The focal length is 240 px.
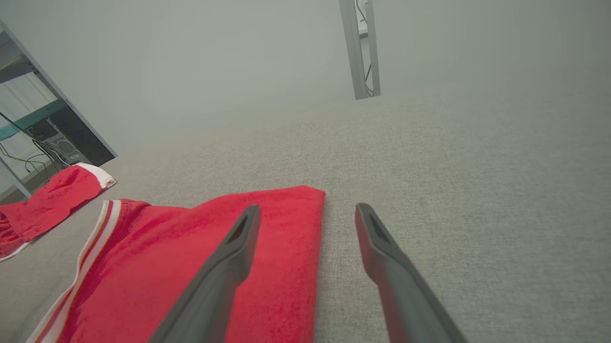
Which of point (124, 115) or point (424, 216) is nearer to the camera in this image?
point (424, 216)

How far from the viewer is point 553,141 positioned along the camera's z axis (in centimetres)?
19.0

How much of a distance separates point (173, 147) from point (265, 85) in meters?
0.35

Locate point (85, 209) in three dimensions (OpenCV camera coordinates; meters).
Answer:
(-0.341, 0.031, 0.355)

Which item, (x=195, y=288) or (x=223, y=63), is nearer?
(x=195, y=288)

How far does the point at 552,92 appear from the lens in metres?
0.25

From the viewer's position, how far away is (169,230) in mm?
200

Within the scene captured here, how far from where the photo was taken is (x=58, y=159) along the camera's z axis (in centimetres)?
125.1

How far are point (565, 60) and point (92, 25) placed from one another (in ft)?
4.05

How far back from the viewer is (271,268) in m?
0.15

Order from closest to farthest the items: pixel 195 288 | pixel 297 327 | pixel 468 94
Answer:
pixel 195 288
pixel 297 327
pixel 468 94

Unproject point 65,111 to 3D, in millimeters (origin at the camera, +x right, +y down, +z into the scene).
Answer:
(-1327, -434, 1246)

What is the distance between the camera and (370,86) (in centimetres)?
66.4

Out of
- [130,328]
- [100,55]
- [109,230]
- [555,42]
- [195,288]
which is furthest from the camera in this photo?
[100,55]

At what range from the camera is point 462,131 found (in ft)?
0.76

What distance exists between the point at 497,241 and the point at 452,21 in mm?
609

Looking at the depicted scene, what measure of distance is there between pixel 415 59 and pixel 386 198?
1.858ft

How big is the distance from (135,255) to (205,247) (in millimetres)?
68

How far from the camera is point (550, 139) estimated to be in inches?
7.59

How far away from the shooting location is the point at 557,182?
6.25 inches

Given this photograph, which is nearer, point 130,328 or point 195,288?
point 195,288

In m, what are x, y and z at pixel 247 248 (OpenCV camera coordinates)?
(-0.020, 0.021, 0.083)

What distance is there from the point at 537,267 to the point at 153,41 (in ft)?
2.90
